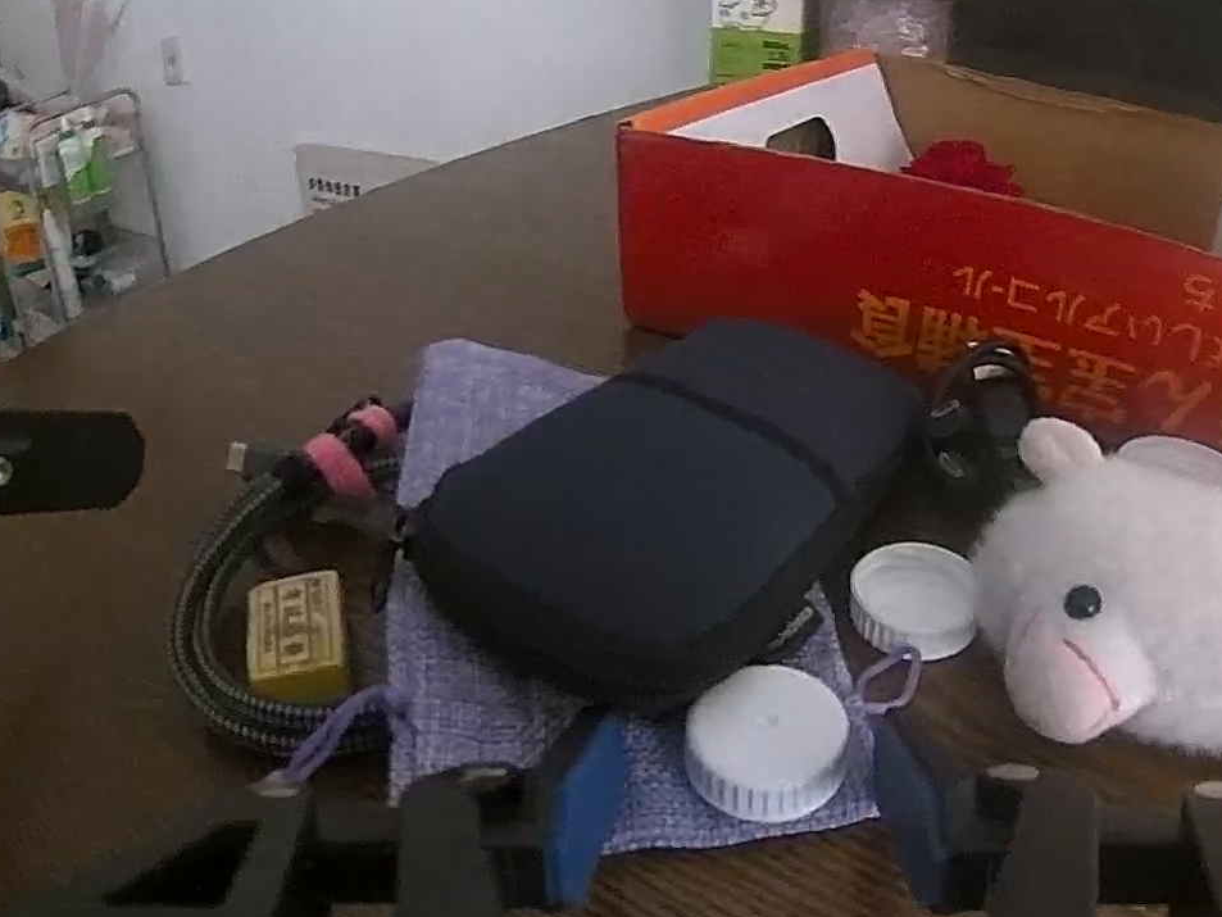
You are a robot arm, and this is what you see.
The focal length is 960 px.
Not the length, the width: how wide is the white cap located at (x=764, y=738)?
2.8 cm.
